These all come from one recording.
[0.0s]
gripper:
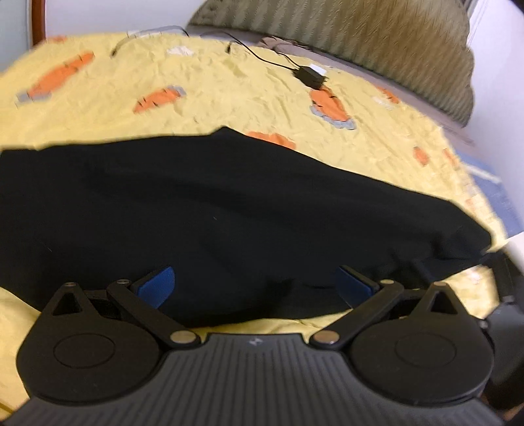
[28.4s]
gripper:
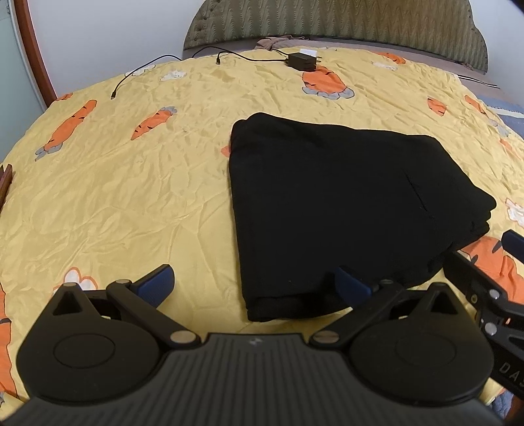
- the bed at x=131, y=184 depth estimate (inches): 11.2
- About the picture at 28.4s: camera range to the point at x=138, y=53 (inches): 34.1
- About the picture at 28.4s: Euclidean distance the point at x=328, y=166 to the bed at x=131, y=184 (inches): 9.3
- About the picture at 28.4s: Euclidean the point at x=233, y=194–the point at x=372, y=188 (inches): 5.6
